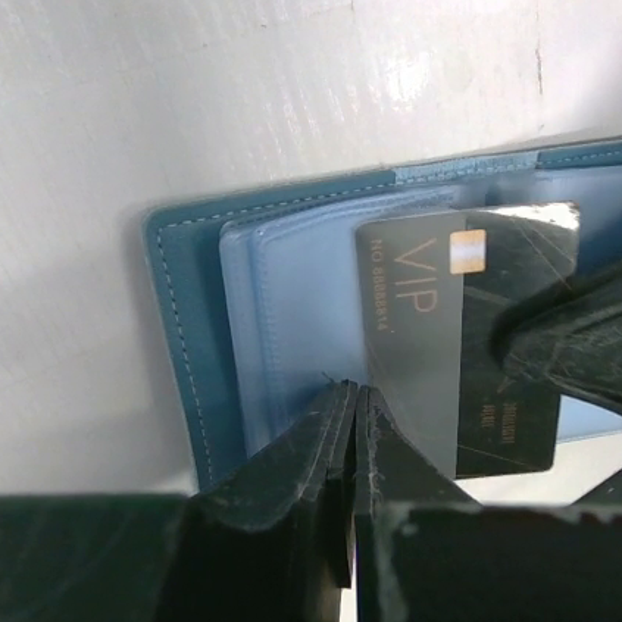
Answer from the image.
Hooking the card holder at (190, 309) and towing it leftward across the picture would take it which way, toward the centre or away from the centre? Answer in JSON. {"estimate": "away from the centre"}
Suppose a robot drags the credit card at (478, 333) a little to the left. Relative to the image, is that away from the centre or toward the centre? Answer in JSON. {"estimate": "toward the centre"}
